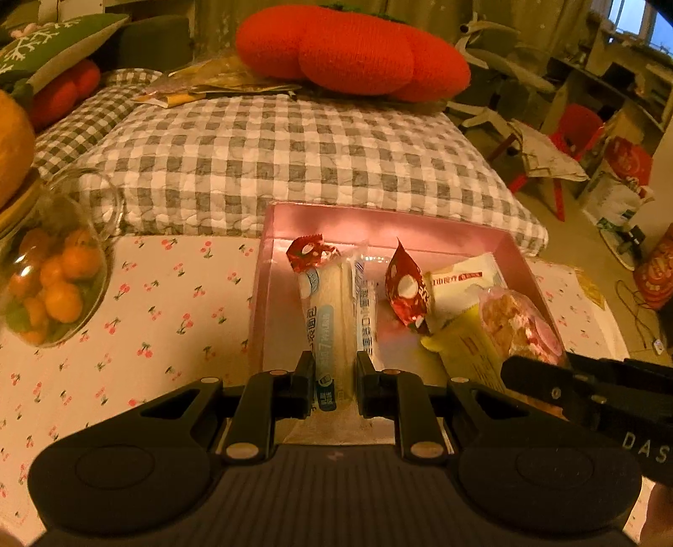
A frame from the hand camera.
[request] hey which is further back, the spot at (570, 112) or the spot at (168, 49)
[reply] spot at (570, 112)
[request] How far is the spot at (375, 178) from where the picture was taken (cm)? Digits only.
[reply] 29.9
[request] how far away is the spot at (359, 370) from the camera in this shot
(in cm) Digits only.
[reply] 12.8
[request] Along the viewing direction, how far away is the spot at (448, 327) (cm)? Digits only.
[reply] 24.3
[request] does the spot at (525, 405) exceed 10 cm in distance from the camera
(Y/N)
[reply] N
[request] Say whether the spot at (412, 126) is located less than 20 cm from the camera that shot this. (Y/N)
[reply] N
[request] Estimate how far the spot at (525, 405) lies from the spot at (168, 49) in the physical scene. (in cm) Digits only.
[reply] 82.0
